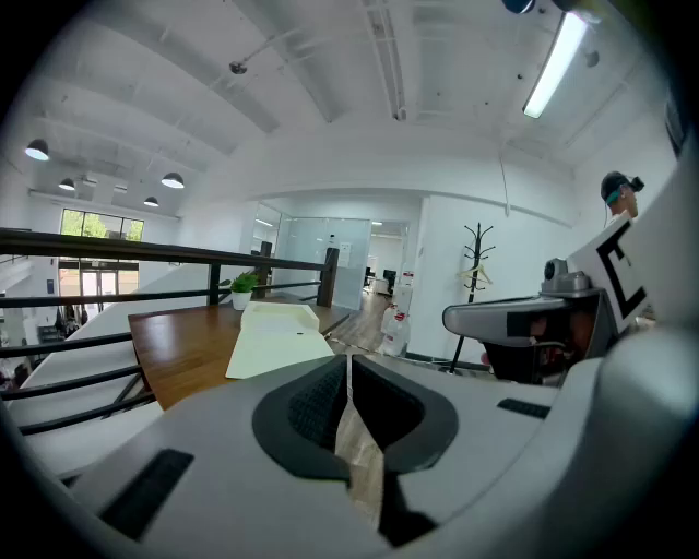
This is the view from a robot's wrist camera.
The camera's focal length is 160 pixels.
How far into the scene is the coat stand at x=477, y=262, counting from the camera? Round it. roughly 150 cm
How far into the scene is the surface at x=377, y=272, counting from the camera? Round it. roughly 485 cm
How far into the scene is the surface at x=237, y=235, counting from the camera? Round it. roughly 306 cm
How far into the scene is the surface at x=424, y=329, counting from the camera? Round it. roughly 193 cm
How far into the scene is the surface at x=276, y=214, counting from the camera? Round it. roughly 448 cm
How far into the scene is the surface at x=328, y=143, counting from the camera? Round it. roughly 227 cm
